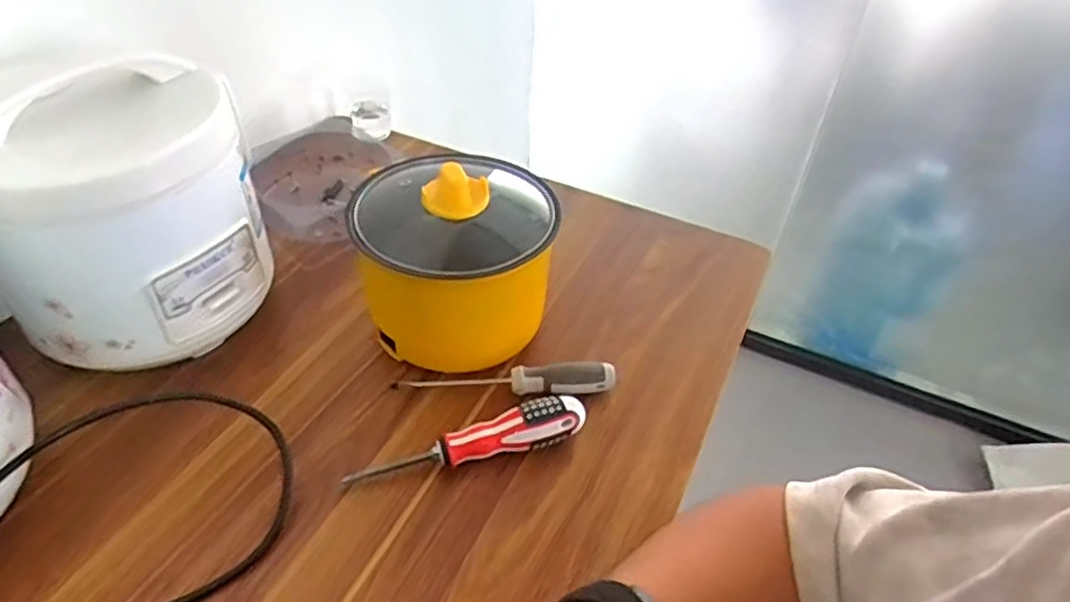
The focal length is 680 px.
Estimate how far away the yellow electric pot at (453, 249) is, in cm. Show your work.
Edge pixels: (456, 152), (456, 373)
Real size across the view ≈ 19.2 cm
Apparent size = 373 - 152 = 221 px
Distance from the camera = focal length × real size / apparent size = 680 × 19.2 / 221 = 59.1 cm
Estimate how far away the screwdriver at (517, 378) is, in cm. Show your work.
Edge pixels: (393, 383), (617, 378)
Real size across the view ≈ 18.9 cm
Apparent size = √((617 - 393)² + (383 - 378)²) = 224 px
Distance from the camera = focal length × real size / apparent size = 680 × 18.9 / 224 = 57.4 cm
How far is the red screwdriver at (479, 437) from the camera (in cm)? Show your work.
Edge pixels: (341, 479), (586, 408)
Real size across the view ≈ 19.3 cm
Apparent size = √((586 - 341)² + (479 - 408)²) = 255 px
Distance from the camera = focal length × real size / apparent size = 680 × 19.3 / 255 = 51.5 cm
